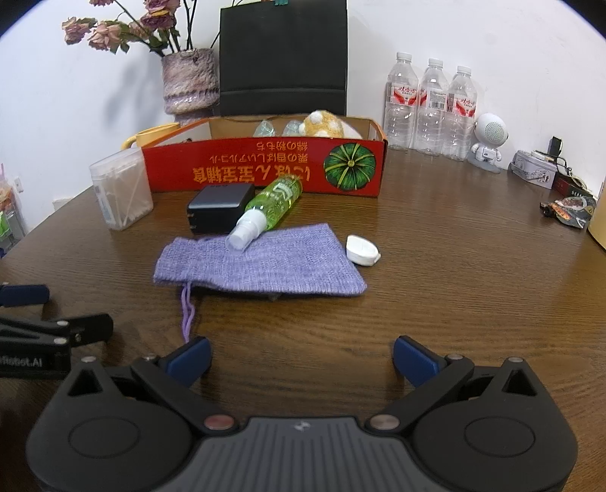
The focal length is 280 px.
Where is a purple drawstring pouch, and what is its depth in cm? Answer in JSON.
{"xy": [261, 265], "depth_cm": 19.1}
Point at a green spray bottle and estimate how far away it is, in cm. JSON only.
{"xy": [273, 204], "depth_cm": 24.3}
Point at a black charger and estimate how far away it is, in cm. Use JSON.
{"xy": [218, 206], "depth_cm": 23.5}
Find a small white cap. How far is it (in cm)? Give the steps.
Location: (362, 251)
Endpoints: (345, 244), (378, 260)
Apparent size = sqrt((378 - 345)**2 + (260 - 244)**2) = 37 px
Real size ~ 2.8 cm
Depth = focal length * real size / apparent size = 280 * 2.8 / 37 = 21.2 cm
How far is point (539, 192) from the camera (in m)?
0.433
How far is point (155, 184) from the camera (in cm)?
34.3
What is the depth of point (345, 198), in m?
0.317
